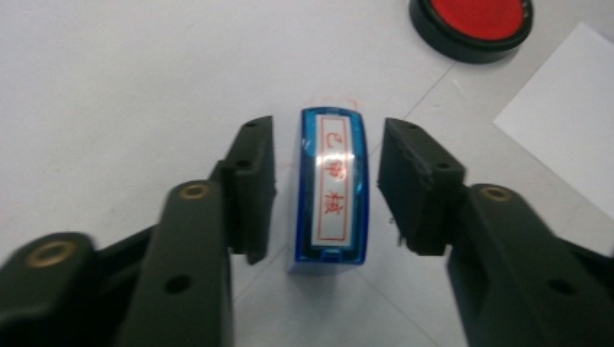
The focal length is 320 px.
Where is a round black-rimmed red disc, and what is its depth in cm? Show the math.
Location: (477, 31)
Edge pixels: (419, 31), (529, 31)
Span in pixels = 529 - 419 = 110 px
Physical span ≈ 5.9 cm
Distance from the camera = focal length · physical span / span in pixels = 320 · 5.9 / 110 = 17.2 cm
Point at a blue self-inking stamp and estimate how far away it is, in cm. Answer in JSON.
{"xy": [326, 247], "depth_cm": 9.3}
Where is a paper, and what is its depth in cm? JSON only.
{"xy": [556, 117], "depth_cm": 16.9}
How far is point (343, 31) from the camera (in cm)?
17.6
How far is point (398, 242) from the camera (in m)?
0.138
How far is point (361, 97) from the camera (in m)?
0.162
